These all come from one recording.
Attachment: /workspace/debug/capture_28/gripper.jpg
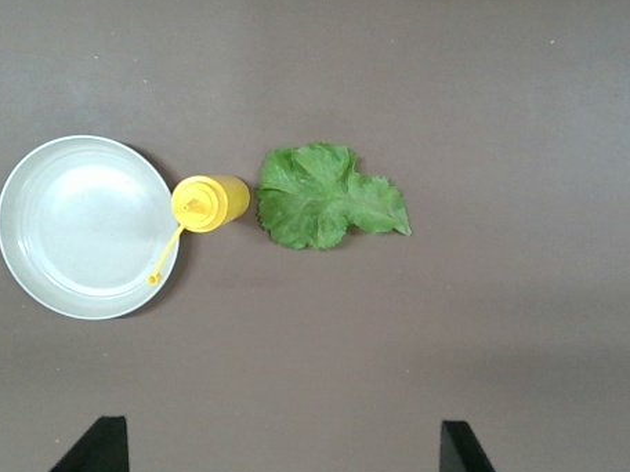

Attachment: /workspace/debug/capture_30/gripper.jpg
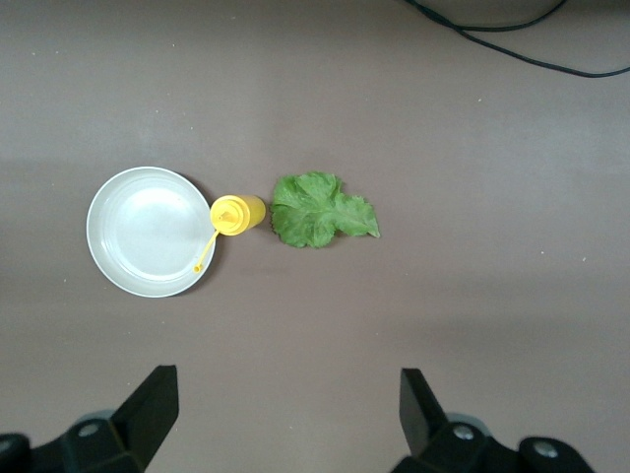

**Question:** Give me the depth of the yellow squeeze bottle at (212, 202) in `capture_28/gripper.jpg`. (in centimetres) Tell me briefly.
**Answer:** Looks like 43.1cm.

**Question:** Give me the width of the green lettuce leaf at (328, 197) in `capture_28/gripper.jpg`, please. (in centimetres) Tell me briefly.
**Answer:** About 14.4cm across.

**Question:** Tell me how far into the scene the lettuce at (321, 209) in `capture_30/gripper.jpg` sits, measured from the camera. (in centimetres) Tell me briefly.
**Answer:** It's roughly 56.0cm from the lens.

